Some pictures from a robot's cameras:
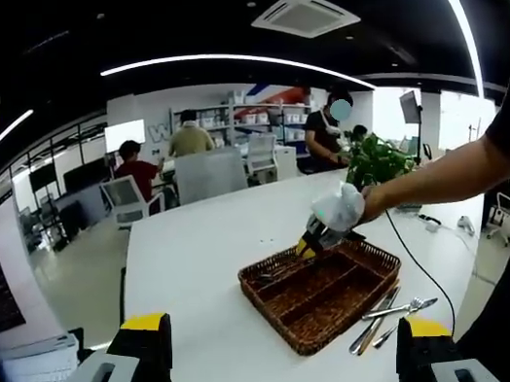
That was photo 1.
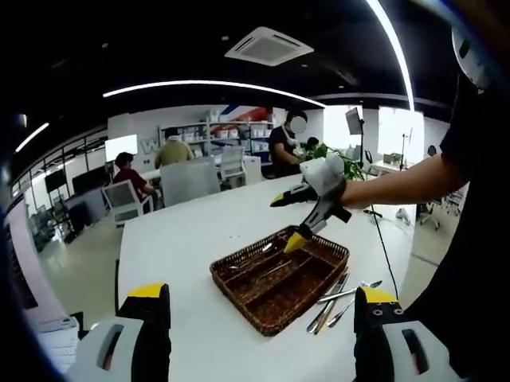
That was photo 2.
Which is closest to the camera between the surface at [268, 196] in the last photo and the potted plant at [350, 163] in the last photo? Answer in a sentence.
That would be the potted plant at [350, 163] in the last photo.
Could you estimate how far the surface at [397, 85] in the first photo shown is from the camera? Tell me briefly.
Around 4.07 m.
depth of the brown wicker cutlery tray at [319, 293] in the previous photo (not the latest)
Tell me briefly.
About 0.38 m from the camera.
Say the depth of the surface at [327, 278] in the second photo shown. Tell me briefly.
0.37 m.
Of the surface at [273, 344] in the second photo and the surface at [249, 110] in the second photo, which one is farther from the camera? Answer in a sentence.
The surface at [249, 110] in the second photo, it's more distant.
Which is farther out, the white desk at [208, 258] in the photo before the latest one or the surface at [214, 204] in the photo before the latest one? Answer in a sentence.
The more distant is the surface at [214, 204] in the photo before the latest one.
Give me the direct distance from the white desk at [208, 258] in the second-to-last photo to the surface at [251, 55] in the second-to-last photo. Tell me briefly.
3.90 m or so.
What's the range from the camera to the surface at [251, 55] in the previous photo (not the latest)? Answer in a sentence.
The depth is 3.32 m.
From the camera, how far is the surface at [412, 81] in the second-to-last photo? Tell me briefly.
About 3.62 m.
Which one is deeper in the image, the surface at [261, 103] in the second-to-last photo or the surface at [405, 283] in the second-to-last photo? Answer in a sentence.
That's the surface at [261, 103] in the second-to-last photo.
